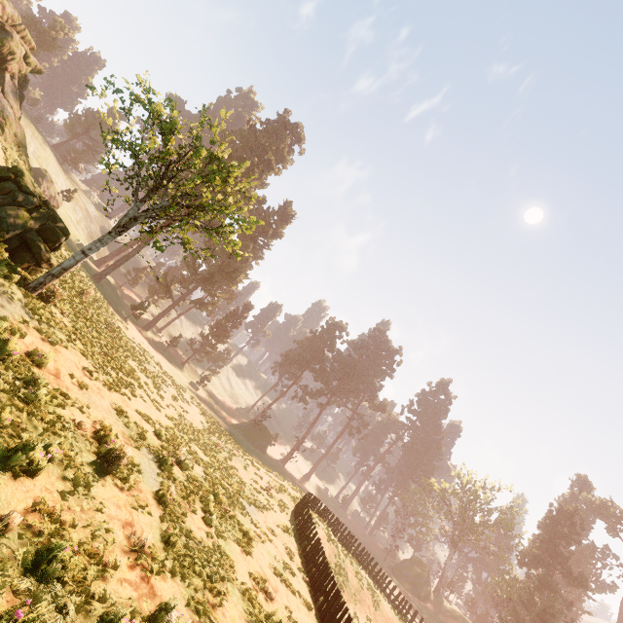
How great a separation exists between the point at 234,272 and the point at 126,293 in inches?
891

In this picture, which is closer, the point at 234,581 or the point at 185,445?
the point at 234,581

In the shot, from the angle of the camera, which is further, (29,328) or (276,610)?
(29,328)

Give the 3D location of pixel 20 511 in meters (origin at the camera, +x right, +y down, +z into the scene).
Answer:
(-4.46, 3.07, 4.78)

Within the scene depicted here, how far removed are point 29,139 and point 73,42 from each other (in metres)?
56.2

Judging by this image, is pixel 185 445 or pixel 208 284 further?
pixel 208 284

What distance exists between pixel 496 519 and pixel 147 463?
65788mm

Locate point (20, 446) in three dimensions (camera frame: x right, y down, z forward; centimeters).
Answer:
(-501, 233, 538)

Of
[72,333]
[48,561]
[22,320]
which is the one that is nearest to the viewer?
[48,561]

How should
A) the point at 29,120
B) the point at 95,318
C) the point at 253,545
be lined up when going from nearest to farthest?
the point at 253,545 < the point at 95,318 < the point at 29,120

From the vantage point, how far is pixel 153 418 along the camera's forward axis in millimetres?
16094

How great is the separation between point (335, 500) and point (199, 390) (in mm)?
45138

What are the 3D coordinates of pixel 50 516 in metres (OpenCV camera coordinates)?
(-4.25, 3.33, 5.06)

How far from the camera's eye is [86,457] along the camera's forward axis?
7.25m

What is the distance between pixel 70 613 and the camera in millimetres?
4012

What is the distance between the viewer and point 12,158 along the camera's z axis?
71.4ft

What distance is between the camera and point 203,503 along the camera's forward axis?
1094 centimetres

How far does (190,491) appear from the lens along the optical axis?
35.5 feet

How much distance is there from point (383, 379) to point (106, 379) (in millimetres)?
69081

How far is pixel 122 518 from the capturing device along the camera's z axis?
6.58m

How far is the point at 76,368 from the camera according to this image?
10.7 m

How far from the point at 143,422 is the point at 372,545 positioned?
69.3 metres

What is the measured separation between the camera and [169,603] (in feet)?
17.5
